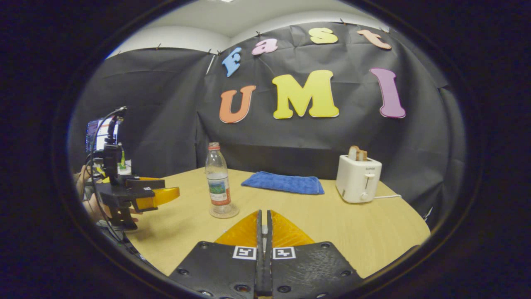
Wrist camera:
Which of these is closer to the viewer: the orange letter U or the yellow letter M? Looking at the orange letter U and the yellow letter M, what sits nearer the lens is the yellow letter M.
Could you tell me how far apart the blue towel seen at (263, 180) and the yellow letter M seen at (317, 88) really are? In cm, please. The distance separating the blue towel seen at (263, 180) and the yellow letter M seen at (317, 88) is roughly 59.6cm.
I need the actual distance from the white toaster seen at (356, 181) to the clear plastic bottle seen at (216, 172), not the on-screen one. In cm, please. The vector from the white toaster seen at (356, 181) to the clear plastic bottle seen at (216, 172) has a length of 43.2cm.
